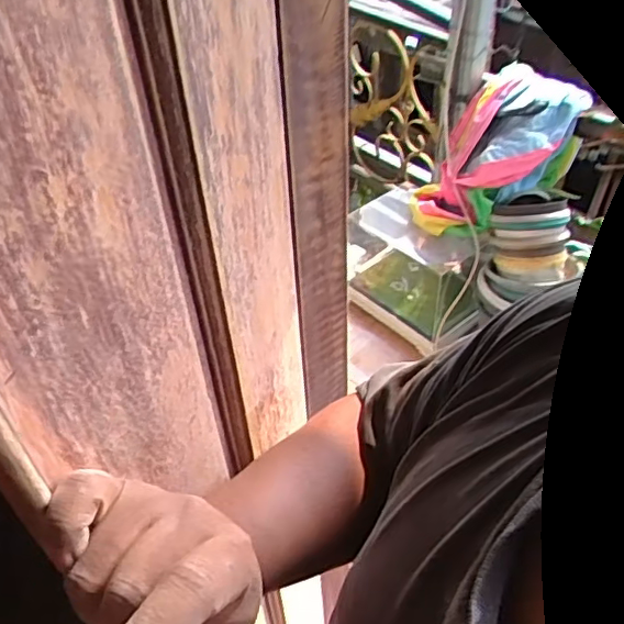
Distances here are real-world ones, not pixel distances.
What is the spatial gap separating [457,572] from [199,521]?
109 millimetres

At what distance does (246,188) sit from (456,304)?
1.539 m

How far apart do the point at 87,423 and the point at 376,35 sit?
2631 millimetres

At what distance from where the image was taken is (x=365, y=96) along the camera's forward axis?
2.367m

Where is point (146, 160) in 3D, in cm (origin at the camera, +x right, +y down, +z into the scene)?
(-7.0, -6.4, 27.3)

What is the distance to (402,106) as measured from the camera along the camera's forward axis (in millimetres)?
2261

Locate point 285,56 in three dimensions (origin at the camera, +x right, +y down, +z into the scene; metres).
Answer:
(-0.017, -0.159, 0.400)

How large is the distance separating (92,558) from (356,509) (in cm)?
20.5

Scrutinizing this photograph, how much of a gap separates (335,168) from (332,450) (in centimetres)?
21.2

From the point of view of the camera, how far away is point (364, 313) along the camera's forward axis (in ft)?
6.481

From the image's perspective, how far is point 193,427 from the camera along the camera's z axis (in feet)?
1.260

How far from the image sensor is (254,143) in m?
0.357

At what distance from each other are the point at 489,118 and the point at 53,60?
5.575 feet

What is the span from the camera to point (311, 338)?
0.596 meters

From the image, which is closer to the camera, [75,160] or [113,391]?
[75,160]

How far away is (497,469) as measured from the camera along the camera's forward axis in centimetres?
27.5

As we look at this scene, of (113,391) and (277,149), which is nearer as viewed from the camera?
(113,391)

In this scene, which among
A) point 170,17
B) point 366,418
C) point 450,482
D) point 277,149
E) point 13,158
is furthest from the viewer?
point 366,418

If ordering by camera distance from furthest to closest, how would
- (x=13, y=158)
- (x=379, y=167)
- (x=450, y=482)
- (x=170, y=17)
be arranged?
1. (x=379, y=167)
2. (x=450, y=482)
3. (x=170, y=17)
4. (x=13, y=158)

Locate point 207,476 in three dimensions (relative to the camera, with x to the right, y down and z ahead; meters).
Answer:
(-0.068, 0.107, 0.417)

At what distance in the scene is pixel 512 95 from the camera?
5.859ft

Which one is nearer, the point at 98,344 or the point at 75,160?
the point at 75,160

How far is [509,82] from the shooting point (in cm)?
180.1
